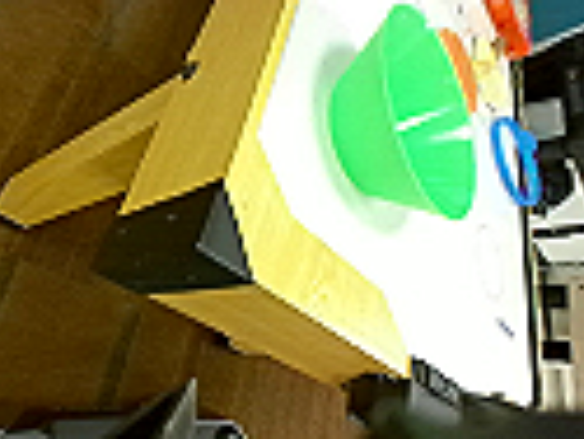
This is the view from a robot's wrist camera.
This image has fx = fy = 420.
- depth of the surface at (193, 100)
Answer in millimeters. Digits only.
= 383
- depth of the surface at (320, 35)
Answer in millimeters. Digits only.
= 429
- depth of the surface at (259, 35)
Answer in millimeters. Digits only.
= 362
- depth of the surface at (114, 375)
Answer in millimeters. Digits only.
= 977
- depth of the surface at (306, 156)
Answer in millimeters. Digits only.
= 377
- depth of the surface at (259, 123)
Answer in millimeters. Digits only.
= 308
